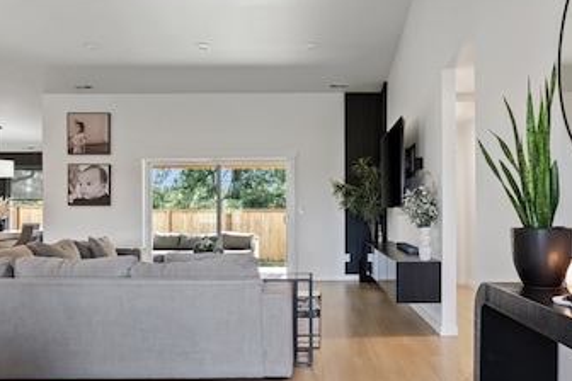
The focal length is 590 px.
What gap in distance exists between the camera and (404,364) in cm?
404

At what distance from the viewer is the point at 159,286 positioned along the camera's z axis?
3714mm

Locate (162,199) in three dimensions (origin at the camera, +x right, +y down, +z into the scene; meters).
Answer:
(-1.88, 0.15, 9.22)

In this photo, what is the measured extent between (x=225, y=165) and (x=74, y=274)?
5.41 m

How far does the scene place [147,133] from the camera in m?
9.15

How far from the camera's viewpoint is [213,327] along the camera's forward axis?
3.70 m

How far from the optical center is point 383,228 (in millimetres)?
8255

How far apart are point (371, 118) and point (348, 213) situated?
1.51 m

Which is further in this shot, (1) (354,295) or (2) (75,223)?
(2) (75,223)

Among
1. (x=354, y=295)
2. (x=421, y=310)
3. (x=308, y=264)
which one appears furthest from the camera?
(x=308, y=264)

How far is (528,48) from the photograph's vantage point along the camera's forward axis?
118 inches

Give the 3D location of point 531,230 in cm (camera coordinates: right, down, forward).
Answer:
(101, 17, 237)

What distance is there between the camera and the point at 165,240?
9.20 m

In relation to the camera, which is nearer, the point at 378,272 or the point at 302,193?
the point at 378,272

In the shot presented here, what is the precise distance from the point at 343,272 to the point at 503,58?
593cm

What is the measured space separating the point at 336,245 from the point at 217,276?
5.37 metres

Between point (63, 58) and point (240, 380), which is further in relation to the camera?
point (63, 58)

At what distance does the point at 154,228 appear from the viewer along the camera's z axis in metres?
9.19

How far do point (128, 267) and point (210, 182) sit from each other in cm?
534

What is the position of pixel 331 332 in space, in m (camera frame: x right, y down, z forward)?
(0.40, 1.25, 5.16)

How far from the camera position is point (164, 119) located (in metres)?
9.12

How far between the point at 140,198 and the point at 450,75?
5667 millimetres

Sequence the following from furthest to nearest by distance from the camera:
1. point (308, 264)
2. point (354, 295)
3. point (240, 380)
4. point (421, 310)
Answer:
1. point (308, 264)
2. point (354, 295)
3. point (421, 310)
4. point (240, 380)
